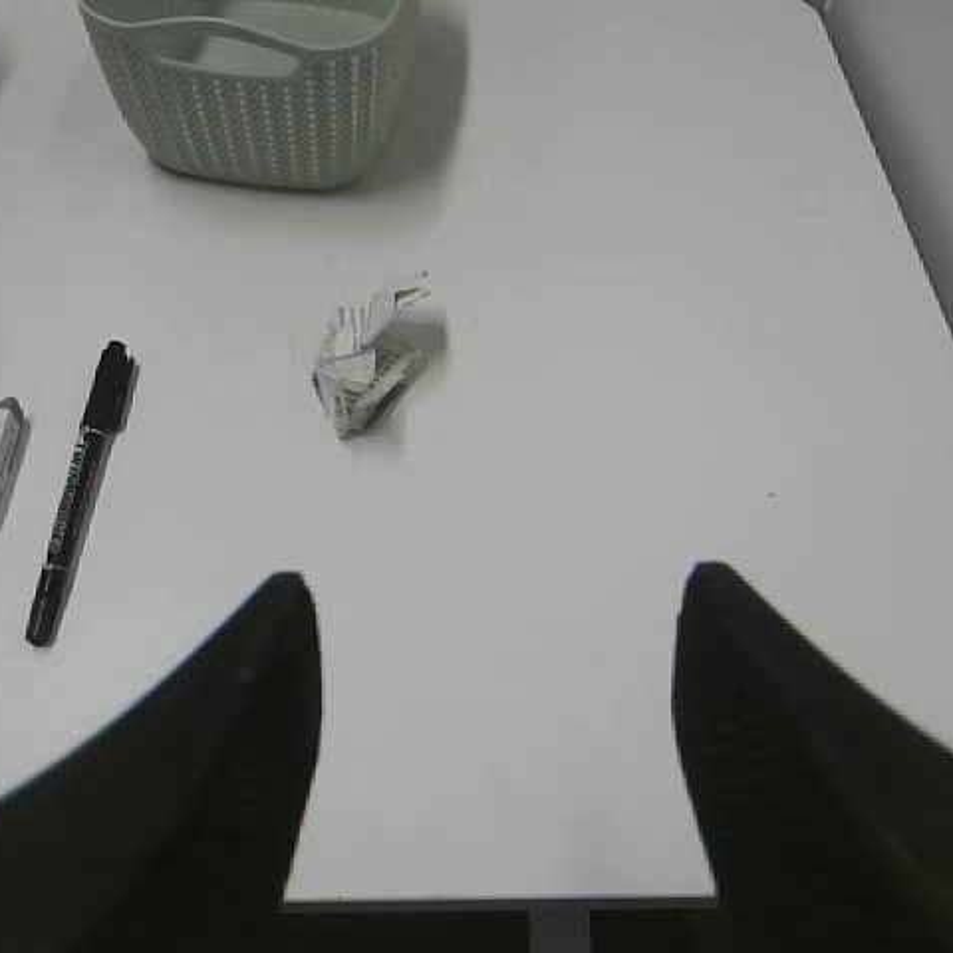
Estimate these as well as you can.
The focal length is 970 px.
Question: Horizontal alignment with the basket located at (274, 94) requires moving which way, left or right?
A) left
B) right
Answer: A) left

Question: What's the along-axis gap between the gripper tips and the basket located at (274, 94)?
A) 21.0 centimeters
B) 37.5 centimeters
C) 66.9 centimeters
Answer: B) 37.5 centimeters

